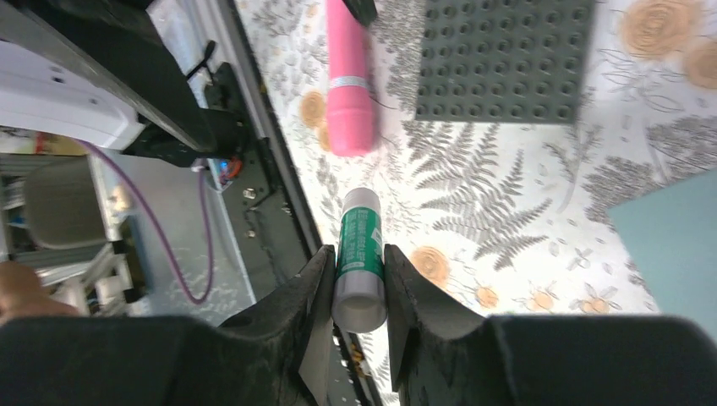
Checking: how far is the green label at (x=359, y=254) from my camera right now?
It's 141 mm away.

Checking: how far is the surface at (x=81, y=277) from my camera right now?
It's 900 mm away.

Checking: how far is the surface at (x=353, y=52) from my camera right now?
It's 339 mm away.

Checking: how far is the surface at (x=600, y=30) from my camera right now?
It's 245 mm away.

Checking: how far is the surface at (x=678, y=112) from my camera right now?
It's 225 mm away.

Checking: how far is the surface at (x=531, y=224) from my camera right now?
It's 281 mm away.

